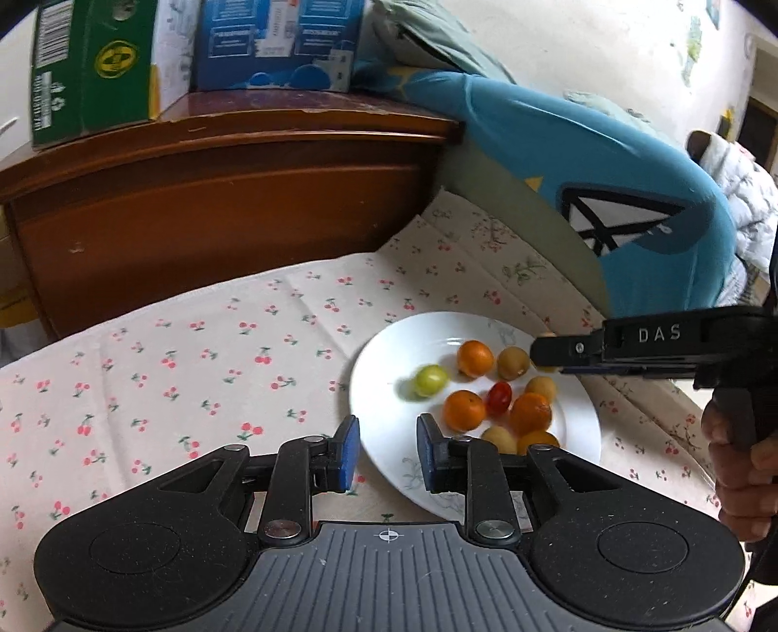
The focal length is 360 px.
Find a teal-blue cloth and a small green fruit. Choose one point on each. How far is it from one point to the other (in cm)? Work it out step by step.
Teal-blue cloth: at (583, 170), depth ~ 24.6 cm
Small green fruit: at (431, 381), depth ~ 25.6 cm
Gap across the image ~ 21.3 cm
Depth gap = 25.6 - 24.6 = 1.0 cm
Total distance = sqrt(gap across the image**2 + depth gap**2) = sqrt(21.3**2 + 1.0**2) = 21.3 cm
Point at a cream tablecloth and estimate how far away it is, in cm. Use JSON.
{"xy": [194, 369], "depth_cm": 24.5}
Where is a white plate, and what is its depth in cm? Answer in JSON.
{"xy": [380, 389], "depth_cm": 26.0}
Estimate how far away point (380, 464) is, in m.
0.21
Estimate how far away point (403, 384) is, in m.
0.27
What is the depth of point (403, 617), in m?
0.04
